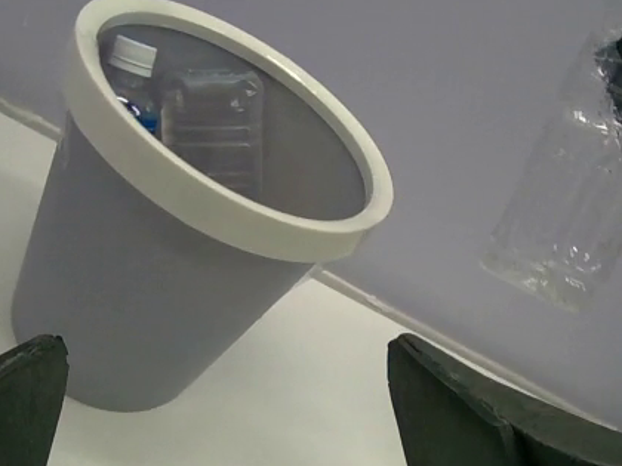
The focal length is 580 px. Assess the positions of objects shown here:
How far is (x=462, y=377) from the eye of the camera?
0.11 m

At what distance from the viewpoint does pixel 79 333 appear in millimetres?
418

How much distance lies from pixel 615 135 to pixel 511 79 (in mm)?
432

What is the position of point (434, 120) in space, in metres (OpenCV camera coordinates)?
(0.146, -0.134, 0.727)

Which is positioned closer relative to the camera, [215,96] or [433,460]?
[433,460]

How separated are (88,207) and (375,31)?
1.401 ft

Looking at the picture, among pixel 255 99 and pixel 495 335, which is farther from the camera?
pixel 495 335

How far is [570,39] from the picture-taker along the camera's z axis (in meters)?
0.67

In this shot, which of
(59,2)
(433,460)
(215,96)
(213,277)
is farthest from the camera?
(59,2)

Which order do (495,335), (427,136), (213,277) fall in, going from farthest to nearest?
(495,335) > (427,136) > (213,277)

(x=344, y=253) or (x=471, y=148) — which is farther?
(x=471, y=148)

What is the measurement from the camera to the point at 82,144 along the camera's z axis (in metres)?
0.34

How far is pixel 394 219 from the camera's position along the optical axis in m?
0.81

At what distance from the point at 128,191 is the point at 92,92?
58mm

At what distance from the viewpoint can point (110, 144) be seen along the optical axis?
31.8 centimetres

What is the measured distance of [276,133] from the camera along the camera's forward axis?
0.53m

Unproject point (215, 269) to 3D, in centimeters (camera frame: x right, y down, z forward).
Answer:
(-6.1, 2.4, 36.3)

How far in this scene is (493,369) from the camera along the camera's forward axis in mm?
949

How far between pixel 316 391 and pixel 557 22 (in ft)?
1.56

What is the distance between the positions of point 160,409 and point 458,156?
475 millimetres

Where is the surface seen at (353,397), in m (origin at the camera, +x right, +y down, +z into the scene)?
(0.049, 0.196, 0.684)

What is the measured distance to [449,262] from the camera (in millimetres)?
851

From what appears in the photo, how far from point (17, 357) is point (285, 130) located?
42.6 centimetres
